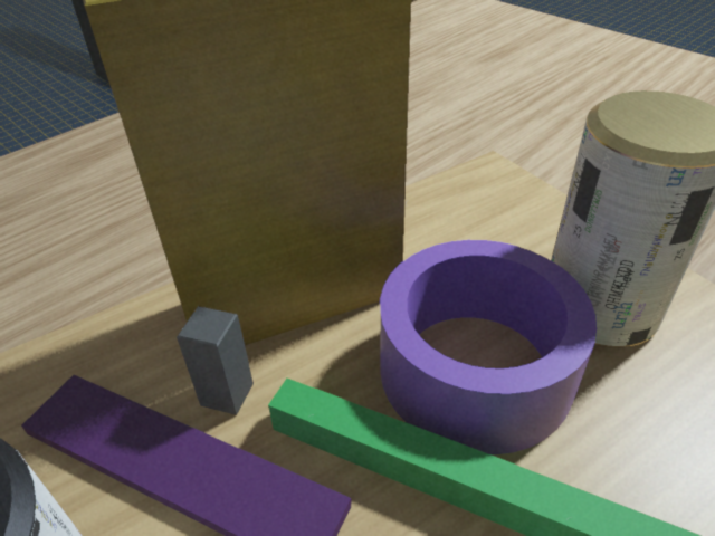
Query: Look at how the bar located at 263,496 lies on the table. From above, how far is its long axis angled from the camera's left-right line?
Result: 26 degrees.
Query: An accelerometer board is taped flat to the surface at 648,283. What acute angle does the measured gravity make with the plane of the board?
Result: 0 degrees.
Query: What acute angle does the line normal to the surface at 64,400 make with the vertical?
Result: 0 degrees.
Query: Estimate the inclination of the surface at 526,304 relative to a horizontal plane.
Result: 90 degrees.
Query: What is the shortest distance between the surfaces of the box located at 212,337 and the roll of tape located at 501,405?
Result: 0.067 m.
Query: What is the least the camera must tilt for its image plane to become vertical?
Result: 42 degrees.
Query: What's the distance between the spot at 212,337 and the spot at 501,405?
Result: 0.130 m.
